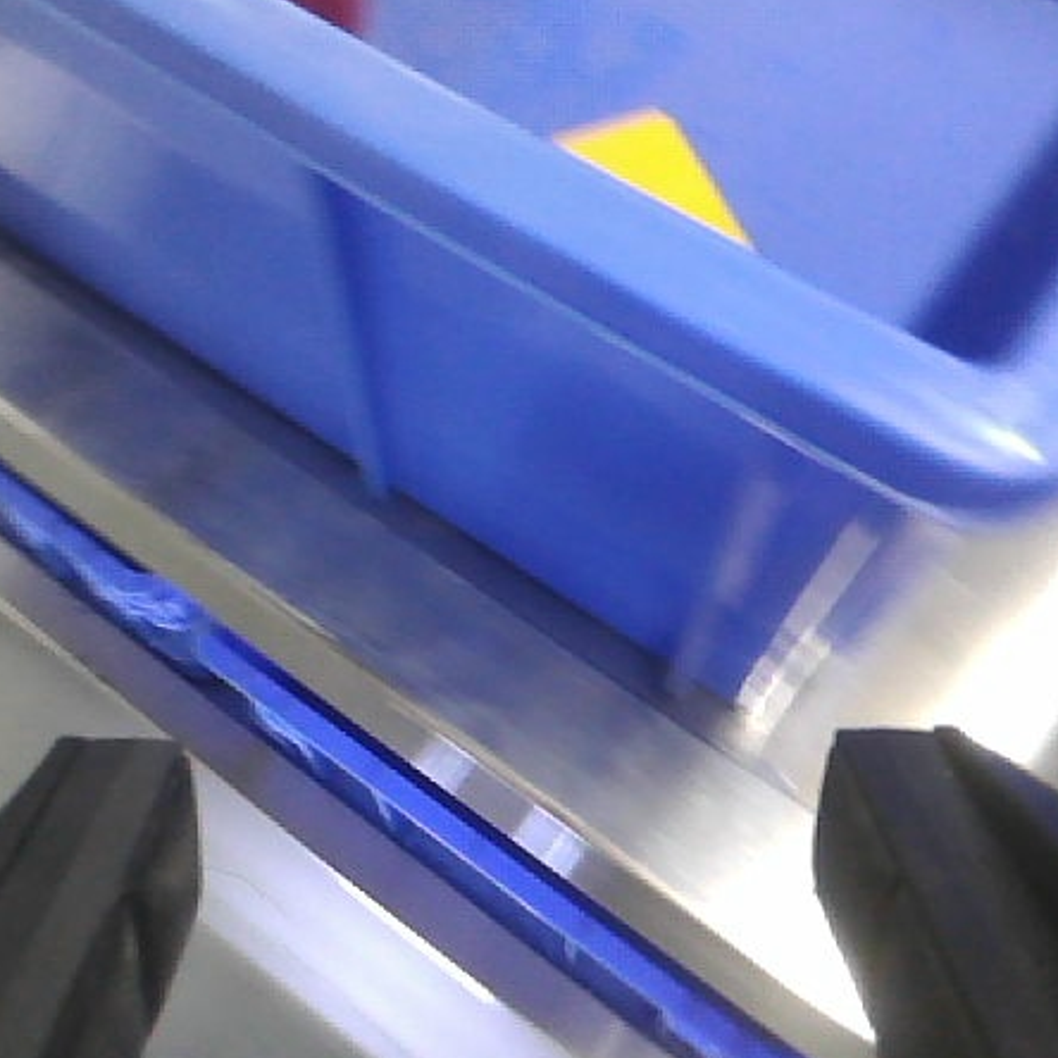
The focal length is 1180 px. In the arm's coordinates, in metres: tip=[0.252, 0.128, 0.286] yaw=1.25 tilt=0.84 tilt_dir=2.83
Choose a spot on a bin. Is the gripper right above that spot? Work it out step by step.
Bin: pixel (539, 232)
Where the gripper would land: (517, 977)
Gap right in the picture ≈ 0.002 m
Gap up in the picture ≈ 0.090 m
Picture right, in the arm's axes = (cos(yaw), sin(yaw)) = (cos(1.25), sin(1.25)) = (0.315, 0.949)
Picture up, in the arm's axes = (-sin(yaw), cos(yaw)) = (-0.949, 0.315)
Move = gap right × picture right + gap up × picture up = 0.002 × (0.315, 0.949) + 0.090 × (-0.949, 0.315) = (-0.085, 0.030) m
Target = tip + move = (0.252, 0.128) + (-0.085, 0.030) = (0.167, 0.158) m
Distance to move = √((-0.085)² + 0.030²) = 0.090 m
Lined up (within 0.02 m)? 0.090 ≥ 0.02, so no
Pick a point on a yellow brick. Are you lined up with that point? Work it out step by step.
Yellow brick: pixel (651, 167)
Where the gripper would land: (517, 977)
Gap right in the picture ≈ 0.038 m
Gap up in the picture ≈ 0.229 m
Picture right, in the arm's axes = (cos(yaw), sin(yaw)) = (cos(1.25), sin(1.25)) = (0.315, 0.949)
Picture up, in the arm's axes = (-sin(yaw), cos(yaw)) = (-0.949, 0.315)
Move = gap right × picture right + gap up × picture up = 0.038 × (0.315, 0.949) + 0.229 × (-0.949, 0.315) = (-0.205, 0.108) m
Target = tip + move = (0.252, 0.128) + (-0.205, 0.108) = (0.047, 0.236) m
Distance to move = √((-0.205)² + 0.108²) = 0.232 m
Lined up (within 0.02 m)? 0.232 ≥ 0.02, so no
